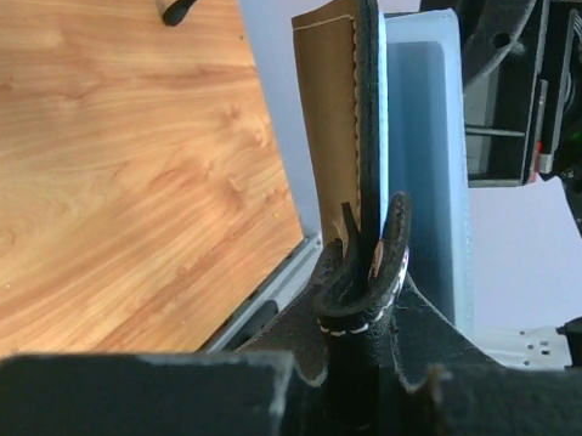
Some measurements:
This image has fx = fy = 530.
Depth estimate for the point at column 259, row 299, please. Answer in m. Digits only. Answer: 0.641
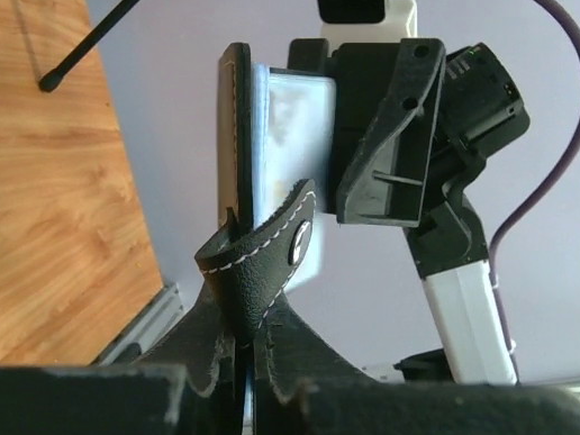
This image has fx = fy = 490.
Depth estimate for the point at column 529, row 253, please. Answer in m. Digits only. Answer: 0.791
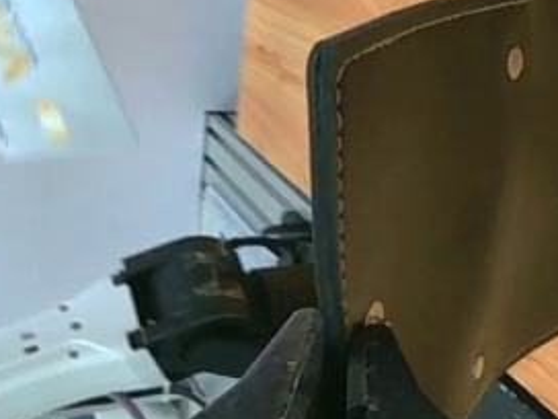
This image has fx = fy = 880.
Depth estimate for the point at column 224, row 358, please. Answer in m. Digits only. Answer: 0.556
